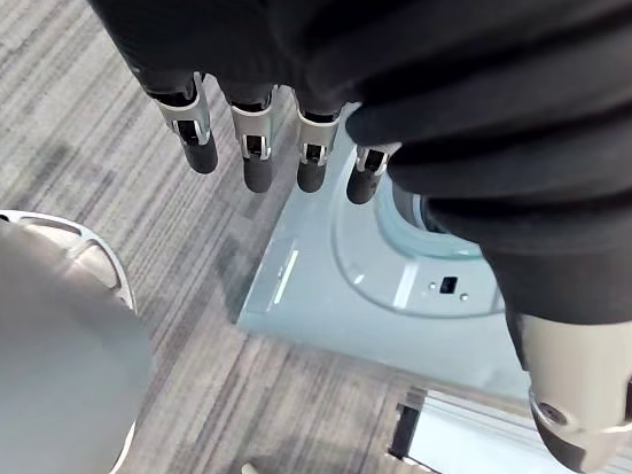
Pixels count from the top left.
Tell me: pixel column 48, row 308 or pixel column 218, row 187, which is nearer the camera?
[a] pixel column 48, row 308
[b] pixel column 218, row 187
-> [a]
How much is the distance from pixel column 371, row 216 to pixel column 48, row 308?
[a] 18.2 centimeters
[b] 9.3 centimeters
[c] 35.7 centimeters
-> [c]
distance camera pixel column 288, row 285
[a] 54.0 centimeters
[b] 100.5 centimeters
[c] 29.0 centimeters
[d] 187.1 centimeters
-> [a]
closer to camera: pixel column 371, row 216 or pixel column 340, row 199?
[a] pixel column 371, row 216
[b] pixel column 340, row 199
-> [a]
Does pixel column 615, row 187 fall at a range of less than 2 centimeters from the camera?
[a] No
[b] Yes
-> [a]
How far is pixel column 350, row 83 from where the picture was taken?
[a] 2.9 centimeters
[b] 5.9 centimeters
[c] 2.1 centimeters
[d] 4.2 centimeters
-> [b]
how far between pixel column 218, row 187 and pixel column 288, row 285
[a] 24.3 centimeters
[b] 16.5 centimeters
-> [a]
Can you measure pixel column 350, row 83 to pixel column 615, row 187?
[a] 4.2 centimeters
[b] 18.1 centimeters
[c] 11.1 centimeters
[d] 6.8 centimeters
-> [a]
